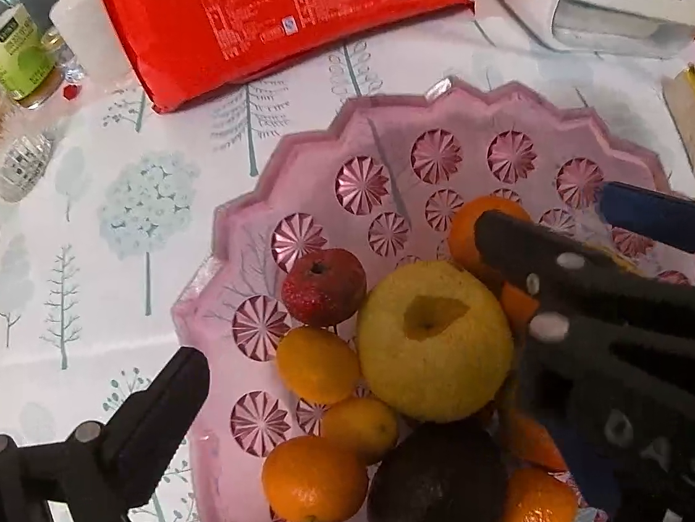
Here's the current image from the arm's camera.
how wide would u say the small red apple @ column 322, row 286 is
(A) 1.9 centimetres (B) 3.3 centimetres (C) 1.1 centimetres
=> B
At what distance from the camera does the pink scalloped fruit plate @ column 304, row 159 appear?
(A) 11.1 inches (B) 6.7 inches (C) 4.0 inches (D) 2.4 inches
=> B
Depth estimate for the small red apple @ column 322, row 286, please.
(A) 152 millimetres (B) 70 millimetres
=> A
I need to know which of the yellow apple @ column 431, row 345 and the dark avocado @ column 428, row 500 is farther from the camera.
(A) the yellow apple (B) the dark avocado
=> A
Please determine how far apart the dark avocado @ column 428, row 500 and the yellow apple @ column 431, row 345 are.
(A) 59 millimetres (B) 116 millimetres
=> A
